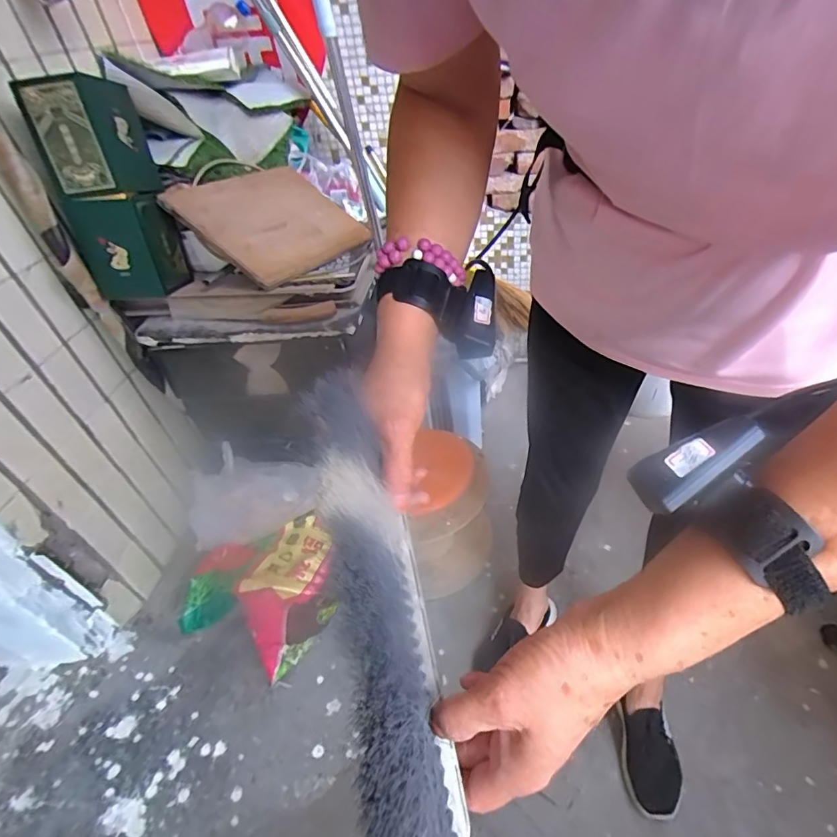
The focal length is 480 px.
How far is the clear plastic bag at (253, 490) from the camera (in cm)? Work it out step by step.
Edge pixels: (192, 495), (318, 495)
Real size ~ 30.7 cm
Size in pixels = 318 - 192 = 126 px
Depth = focal length * real size / size in pixels = 480 * 30.7 / 126 = 117.0 cm
